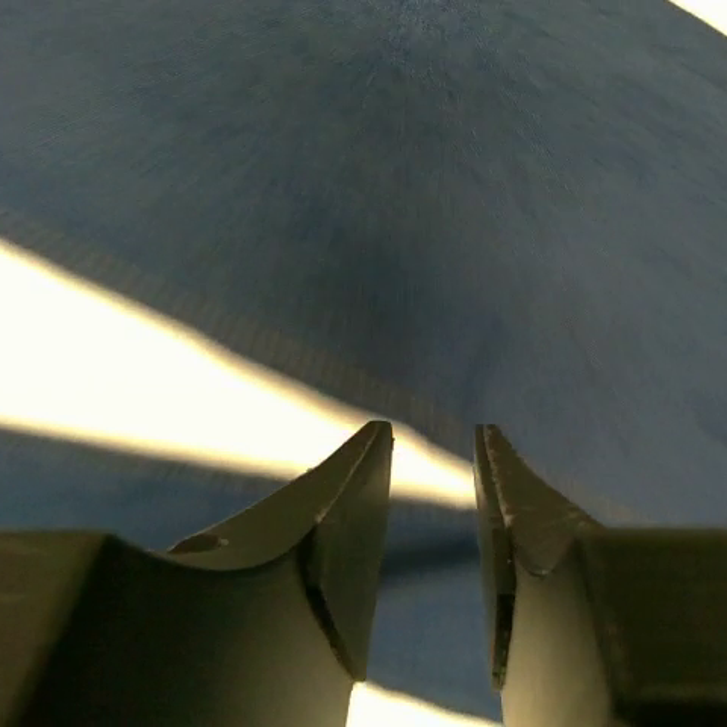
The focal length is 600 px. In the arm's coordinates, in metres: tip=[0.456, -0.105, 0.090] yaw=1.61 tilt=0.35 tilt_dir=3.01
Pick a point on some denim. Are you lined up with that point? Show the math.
Denim: at (585, 274)
Spot straight below the gripper: (426, 312)
Error right in the image ≈ 0.055 m
Error up in the image ≈ 0.014 m
Image right, in the arm's axes = (cos(yaw), sin(yaw)) = (cos(1.61), sin(1.61)) = (-0.039, 0.999)
Image up, in the arm's axes = (-sin(yaw), cos(yaw)) = (-0.999, -0.039)
Move = error right · image right + error up · image up = 0.055 · (-0.039, 0.999) + 0.014 · (-0.999, -0.039) = (-0.016, 0.054) m
Goal = tip + move = (0.456, -0.105) + (-0.016, 0.054) = (0.440, -0.051) m
Distance to move = √((-0.016)² + 0.054²) = 0.056 m
Lined up (within 0.02 m)? 0.056 ≥ 0.02, so no
